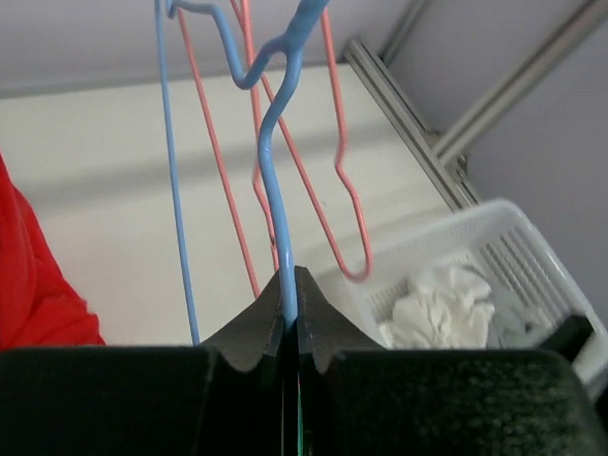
depth reading for the surface at (307, 304): 0.104 meters
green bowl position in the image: green bowl not visible
crumpled white cloth pixel: (439, 309)
